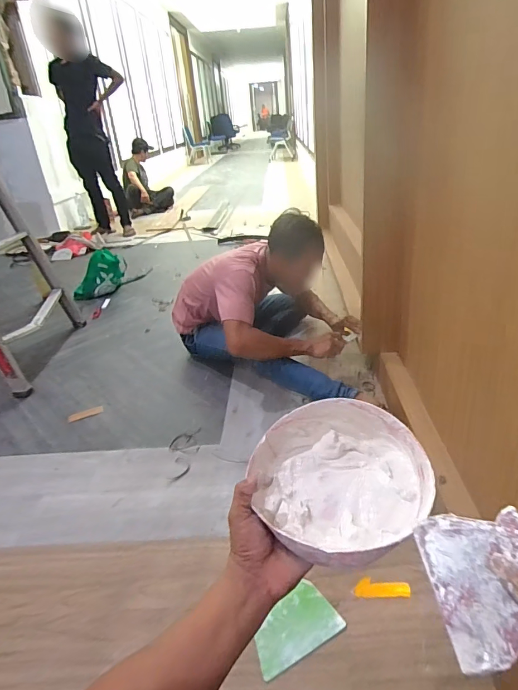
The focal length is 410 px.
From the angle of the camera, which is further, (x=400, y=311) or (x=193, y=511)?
(x=400, y=311)

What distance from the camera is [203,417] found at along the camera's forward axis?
136.3 cm

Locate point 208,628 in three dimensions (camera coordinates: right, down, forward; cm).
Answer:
(-5.0, 28.1, 44.4)

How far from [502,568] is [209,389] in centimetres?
117.3

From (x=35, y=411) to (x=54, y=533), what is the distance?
53.7 cm

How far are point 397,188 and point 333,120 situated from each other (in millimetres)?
1300

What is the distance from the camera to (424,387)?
1.14 m

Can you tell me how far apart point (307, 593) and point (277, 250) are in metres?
0.94

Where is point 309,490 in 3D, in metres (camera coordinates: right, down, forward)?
(0.068, 0.188, 0.555)

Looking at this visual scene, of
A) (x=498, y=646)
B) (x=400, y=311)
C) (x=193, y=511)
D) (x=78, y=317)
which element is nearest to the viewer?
(x=498, y=646)

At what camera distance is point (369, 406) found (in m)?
0.57

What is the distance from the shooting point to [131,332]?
193.5cm

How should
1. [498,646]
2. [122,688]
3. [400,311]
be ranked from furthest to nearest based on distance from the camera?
1. [400,311]
2. [122,688]
3. [498,646]

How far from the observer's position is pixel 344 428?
611 millimetres

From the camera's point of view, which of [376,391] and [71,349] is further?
[71,349]

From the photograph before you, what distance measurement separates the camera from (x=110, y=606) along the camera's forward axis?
91.9 cm

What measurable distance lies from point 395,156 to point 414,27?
290mm

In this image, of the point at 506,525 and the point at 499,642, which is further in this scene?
the point at 506,525

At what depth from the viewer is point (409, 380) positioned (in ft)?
4.00

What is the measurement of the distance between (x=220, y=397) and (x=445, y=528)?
41.72 inches

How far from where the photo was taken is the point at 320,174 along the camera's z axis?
2406 mm

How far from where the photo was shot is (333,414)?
1.964ft

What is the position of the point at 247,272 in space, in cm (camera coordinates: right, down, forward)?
(-3.5, -24.4, 131.3)
